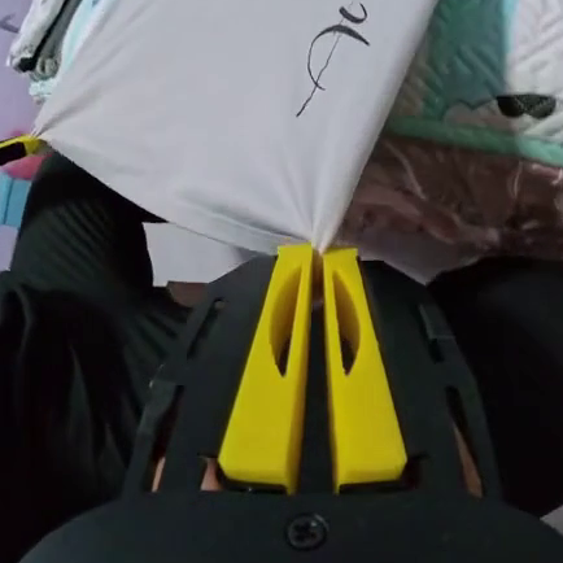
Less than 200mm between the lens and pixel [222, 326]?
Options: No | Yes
Yes
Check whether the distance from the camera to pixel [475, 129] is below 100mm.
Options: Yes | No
No
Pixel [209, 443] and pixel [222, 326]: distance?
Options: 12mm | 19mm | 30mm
30mm
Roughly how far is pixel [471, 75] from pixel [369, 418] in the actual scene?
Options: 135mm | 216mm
216mm
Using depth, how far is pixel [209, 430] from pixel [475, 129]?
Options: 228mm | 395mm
228mm
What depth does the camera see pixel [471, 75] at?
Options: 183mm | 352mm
183mm
